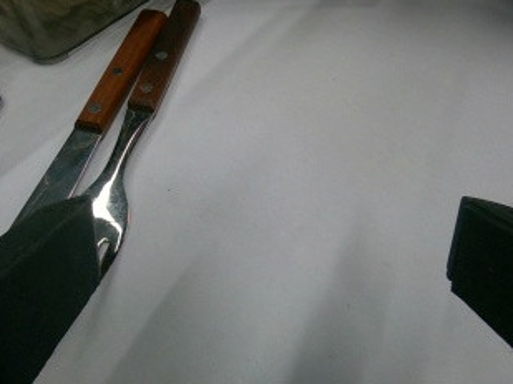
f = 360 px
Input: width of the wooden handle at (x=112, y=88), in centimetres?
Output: Close to 1.5 centimetres.
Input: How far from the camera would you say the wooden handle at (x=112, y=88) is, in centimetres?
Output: That's 16.9 centimetres.
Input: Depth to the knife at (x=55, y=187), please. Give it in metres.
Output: Somewhere near 0.141 metres.
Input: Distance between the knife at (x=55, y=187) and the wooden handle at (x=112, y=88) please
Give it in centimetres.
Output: Close to 5.5 centimetres.
